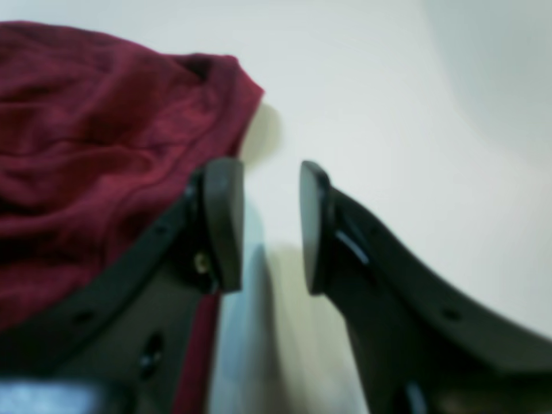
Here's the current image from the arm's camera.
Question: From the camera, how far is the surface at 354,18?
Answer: About 8.8 inches.

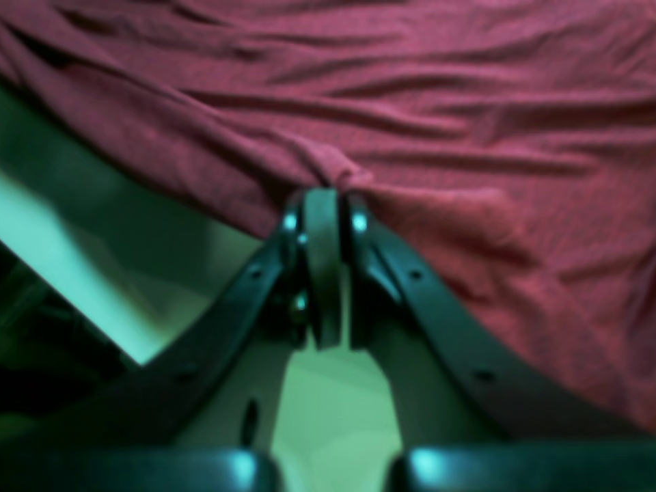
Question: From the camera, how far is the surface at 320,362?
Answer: About 8.0 inches.

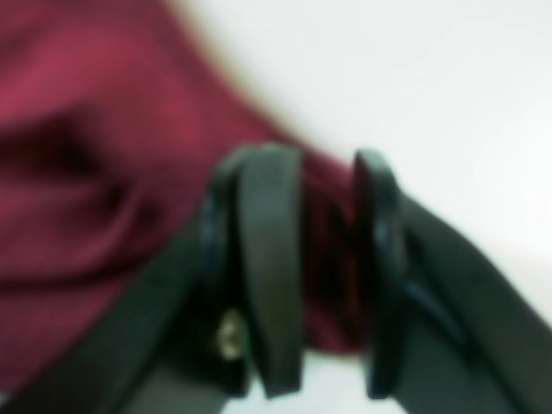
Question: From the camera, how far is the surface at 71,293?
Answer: About 5.7 inches.

